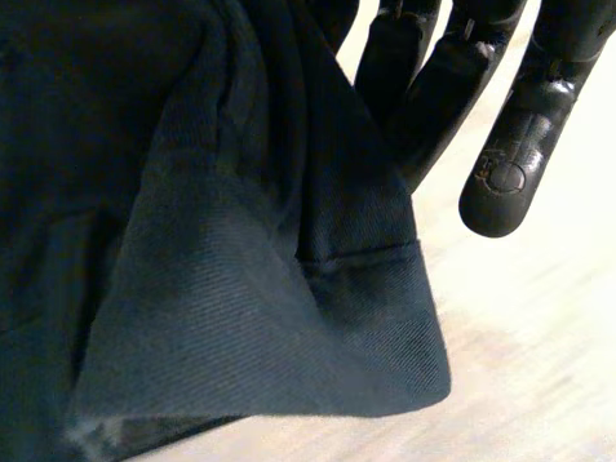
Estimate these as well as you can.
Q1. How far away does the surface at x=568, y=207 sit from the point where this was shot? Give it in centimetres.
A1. I'd estimate 57.7 cm.

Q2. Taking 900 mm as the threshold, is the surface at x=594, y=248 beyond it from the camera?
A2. no

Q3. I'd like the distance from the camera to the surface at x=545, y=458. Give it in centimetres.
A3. The surface at x=545, y=458 sits about 50.2 cm away.

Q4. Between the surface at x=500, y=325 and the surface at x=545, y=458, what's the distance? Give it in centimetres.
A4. Roughly 13.8 cm.

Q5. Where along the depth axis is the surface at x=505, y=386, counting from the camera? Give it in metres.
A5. 0.521 m or so.

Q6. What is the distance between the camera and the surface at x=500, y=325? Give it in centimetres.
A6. I'd say 53.8 cm.

